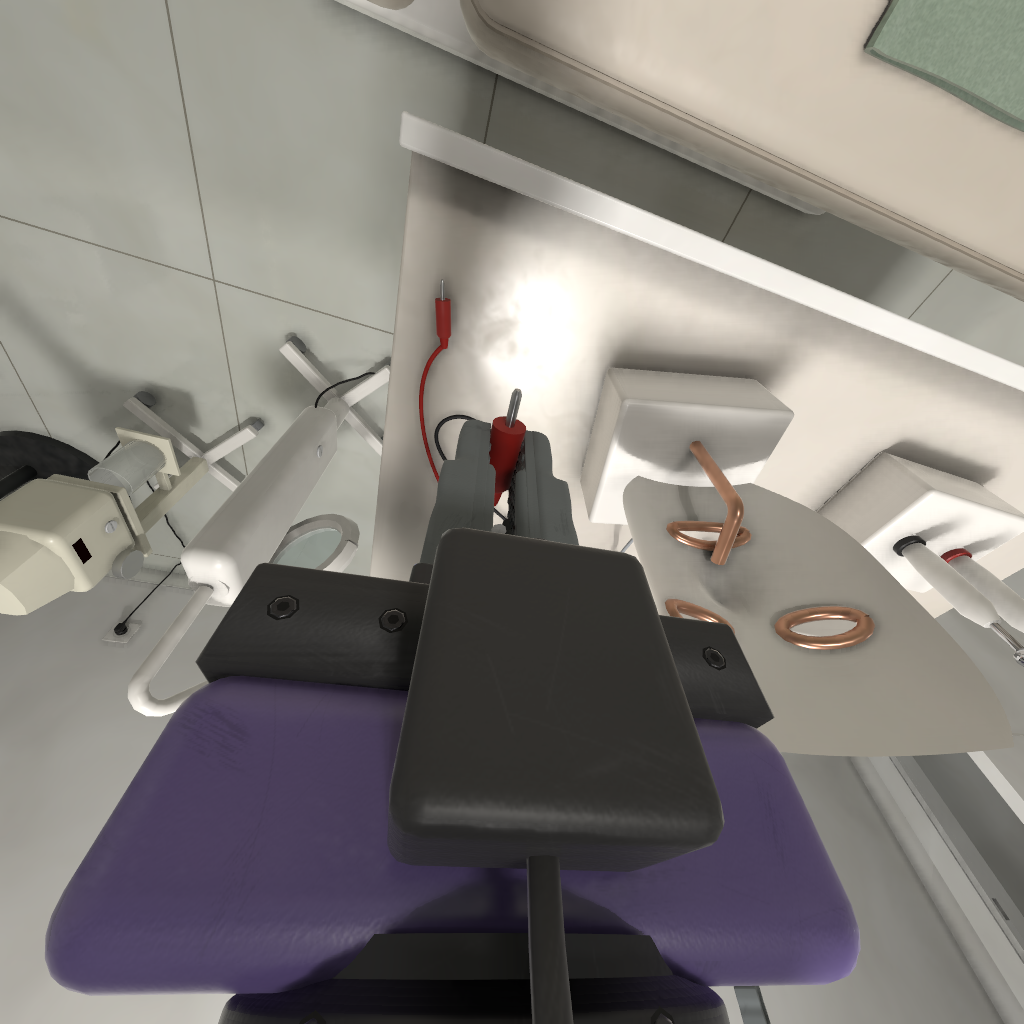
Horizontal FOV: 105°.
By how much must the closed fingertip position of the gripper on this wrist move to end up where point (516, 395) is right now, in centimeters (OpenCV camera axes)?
(0.6, -1.7, -2.5)

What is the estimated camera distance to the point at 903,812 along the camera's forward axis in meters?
1.824

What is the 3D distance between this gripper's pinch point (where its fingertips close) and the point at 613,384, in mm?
210

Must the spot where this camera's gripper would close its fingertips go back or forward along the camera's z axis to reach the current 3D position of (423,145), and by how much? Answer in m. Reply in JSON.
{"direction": "forward", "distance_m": 0.069}

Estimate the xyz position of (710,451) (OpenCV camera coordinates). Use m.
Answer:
(0.167, -0.051, 0.327)

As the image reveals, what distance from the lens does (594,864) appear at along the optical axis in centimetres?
4.2

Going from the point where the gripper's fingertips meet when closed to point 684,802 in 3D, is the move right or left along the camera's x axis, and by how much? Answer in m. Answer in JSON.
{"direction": "right", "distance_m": 0.021}

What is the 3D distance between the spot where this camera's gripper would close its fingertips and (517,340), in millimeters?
218

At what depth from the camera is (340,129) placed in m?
0.820

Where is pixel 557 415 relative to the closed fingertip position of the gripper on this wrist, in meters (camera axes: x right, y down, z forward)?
(0.049, -0.072, 0.225)

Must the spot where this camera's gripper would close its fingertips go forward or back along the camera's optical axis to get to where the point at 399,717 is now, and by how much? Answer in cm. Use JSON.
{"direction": "back", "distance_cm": 10.1}

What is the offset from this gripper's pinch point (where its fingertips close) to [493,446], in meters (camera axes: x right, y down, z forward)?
(-0.002, -0.001, -0.015)

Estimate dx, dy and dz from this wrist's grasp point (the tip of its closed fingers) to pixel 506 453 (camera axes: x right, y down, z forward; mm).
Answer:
(3, 1, -15)

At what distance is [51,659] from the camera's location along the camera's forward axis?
55.00 inches

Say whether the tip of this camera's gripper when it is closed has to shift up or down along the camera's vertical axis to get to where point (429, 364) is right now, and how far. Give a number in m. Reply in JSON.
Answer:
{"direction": "up", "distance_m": 0.107}

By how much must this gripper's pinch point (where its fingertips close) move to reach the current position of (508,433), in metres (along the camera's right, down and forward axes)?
(0.003, -0.005, -0.021)

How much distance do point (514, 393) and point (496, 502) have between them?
47 mm

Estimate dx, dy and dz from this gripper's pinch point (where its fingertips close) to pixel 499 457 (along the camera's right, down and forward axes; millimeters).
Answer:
(0, 3, -14)
